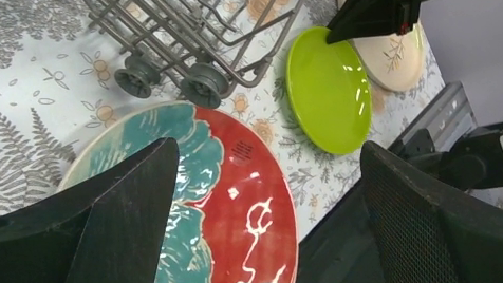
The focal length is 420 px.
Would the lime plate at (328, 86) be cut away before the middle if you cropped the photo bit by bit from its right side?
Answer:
yes
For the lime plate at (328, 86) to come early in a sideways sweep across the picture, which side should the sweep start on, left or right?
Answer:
right
